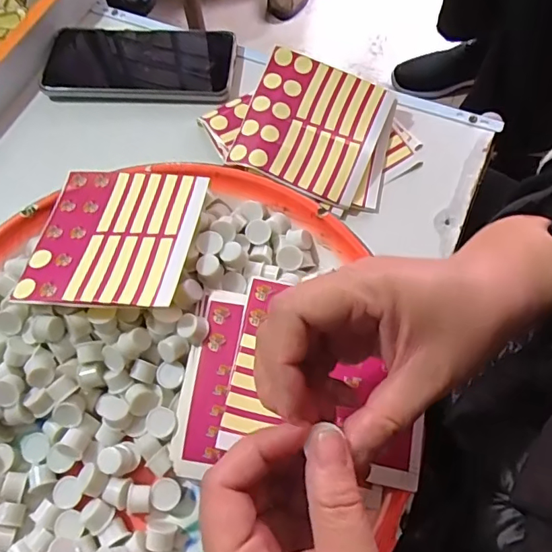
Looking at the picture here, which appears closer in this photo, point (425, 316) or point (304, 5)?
point (425, 316)

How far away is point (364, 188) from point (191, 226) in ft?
0.457

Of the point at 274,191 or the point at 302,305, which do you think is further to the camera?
the point at 274,191

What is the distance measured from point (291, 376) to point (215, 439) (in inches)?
4.54

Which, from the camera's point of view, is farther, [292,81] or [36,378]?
[292,81]

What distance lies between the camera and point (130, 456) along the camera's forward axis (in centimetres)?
29.1

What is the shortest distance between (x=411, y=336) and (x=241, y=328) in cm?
12.9

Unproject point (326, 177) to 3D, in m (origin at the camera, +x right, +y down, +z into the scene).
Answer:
(0.037, -0.073, 0.367)

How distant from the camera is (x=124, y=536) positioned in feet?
0.913

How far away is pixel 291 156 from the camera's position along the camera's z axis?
37.6 centimetres

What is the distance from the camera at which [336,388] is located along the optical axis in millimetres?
230

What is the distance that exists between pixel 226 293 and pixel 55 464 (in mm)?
143

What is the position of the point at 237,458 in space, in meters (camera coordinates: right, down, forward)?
(-0.015, 0.070, 0.190)

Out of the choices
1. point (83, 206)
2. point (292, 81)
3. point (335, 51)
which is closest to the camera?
point (83, 206)

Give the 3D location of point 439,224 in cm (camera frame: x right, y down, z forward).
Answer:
(12.2, -3.9, 37.0)

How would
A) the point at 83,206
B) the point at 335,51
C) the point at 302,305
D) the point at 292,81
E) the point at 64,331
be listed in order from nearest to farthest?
1. the point at 302,305
2. the point at 64,331
3. the point at 83,206
4. the point at 292,81
5. the point at 335,51

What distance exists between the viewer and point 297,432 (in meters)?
0.196

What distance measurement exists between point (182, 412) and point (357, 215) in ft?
0.624

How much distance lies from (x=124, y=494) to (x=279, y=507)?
116 millimetres

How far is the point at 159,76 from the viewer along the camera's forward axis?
42.8 cm

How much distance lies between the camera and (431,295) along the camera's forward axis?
0.656ft

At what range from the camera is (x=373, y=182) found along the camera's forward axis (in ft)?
1.244

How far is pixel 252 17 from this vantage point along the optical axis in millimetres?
1145
